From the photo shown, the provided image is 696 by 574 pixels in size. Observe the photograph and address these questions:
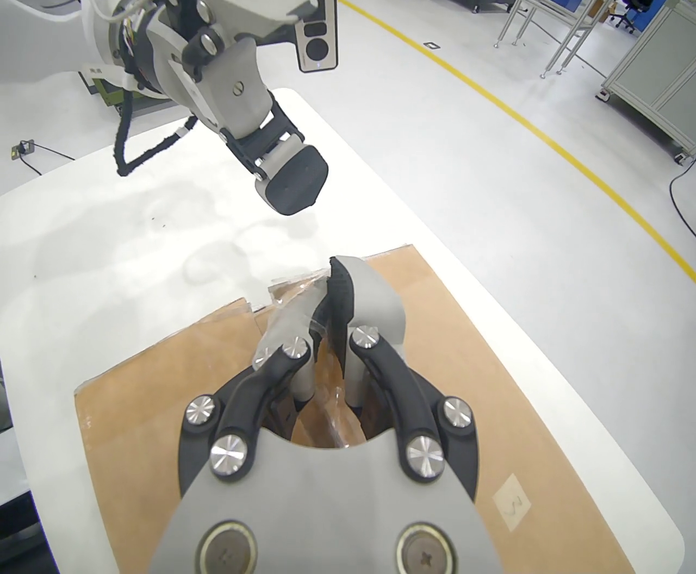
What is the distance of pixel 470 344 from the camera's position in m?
0.162

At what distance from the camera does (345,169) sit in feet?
1.468

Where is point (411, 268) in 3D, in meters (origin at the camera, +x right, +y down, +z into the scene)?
(0.050, -0.006, 0.185)

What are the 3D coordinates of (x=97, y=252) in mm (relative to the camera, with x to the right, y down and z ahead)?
(-347, -35, 351)

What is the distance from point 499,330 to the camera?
0.342 metres

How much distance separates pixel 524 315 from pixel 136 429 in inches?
51.33

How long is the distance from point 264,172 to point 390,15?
10.863ft

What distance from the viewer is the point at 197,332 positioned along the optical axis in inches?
5.98

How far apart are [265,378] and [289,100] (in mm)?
597

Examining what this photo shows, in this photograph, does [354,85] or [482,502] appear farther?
[354,85]

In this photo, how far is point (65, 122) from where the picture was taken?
128.3 centimetres

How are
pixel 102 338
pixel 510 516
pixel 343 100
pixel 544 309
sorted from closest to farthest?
pixel 510 516 → pixel 102 338 → pixel 544 309 → pixel 343 100

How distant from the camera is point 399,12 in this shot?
2.407m

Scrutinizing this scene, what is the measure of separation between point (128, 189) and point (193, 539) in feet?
1.681

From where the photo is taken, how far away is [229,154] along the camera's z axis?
45.0cm

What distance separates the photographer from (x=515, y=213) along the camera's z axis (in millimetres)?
1344

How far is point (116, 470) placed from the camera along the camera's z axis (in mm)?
120

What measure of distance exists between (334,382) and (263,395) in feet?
0.262

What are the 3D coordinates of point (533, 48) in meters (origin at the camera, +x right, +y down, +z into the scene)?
(2.072, -2.462, 2.505)

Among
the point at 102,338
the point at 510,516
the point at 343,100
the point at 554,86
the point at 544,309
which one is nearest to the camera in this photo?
the point at 510,516

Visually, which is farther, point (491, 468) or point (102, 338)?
point (102, 338)

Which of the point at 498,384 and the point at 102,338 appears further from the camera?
the point at 102,338

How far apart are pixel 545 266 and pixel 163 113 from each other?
2219 mm
